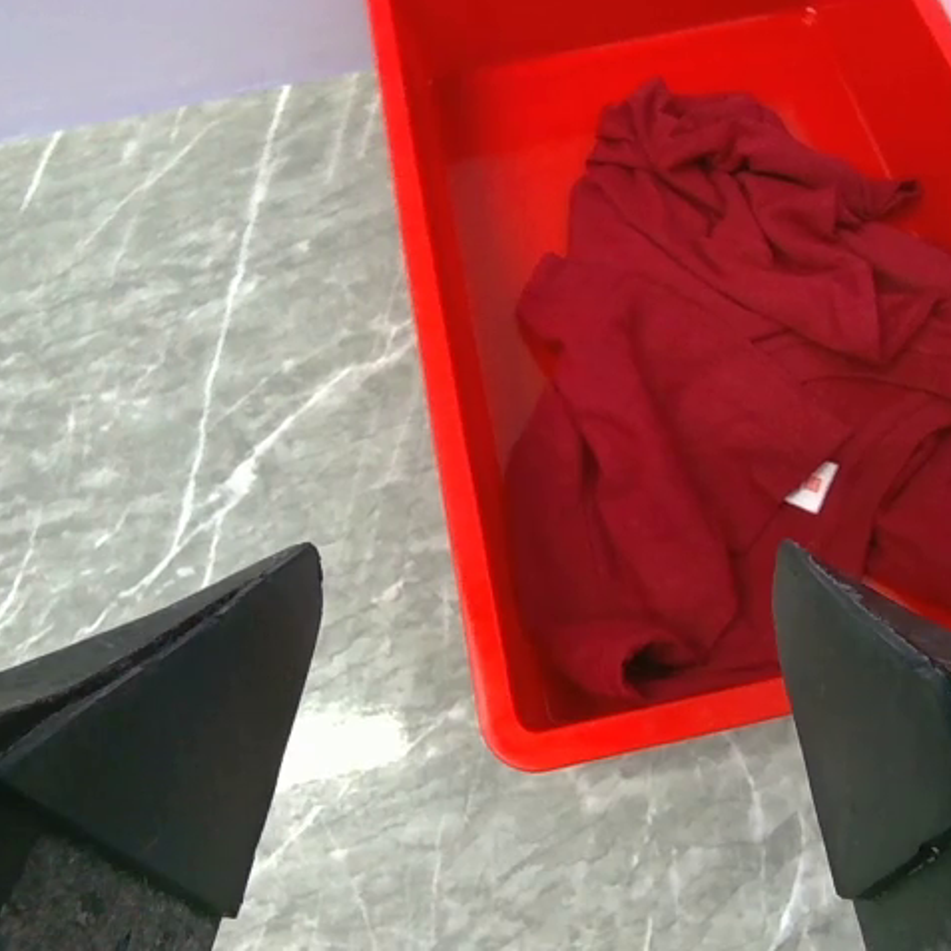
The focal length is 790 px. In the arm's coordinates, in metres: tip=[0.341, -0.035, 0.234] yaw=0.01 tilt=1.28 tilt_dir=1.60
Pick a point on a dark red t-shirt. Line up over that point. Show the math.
Dark red t-shirt: pixel (714, 375)
Spot straight below the gripper: (589, 689)
Offset right in the picture: about 0.062 m
Offset up in the picture: about 0.153 m
Picture right, in the arm's axes = (cos(yaw), sin(yaw)) = (cos(0.01), sin(0.01)) = (1.000, 0.010)
Picture up, in the arm's axes = (-sin(yaw), cos(yaw)) = (-0.010, 1.000)
Move = offset right * picture right + offset up * picture up = 0.062 * (1.000, 0.010) + 0.153 * (-0.010, 1.000) = (0.060, 0.154) m
Target = tip + move = (0.341, -0.035) + (0.060, 0.154) = (0.401, 0.119) m
Length of the move = sqrt(0.060^2 + 0.154^2) = 0.165 m
Lined up to begin with (within 0.02 m)? 0.165 >= 0.02, so no
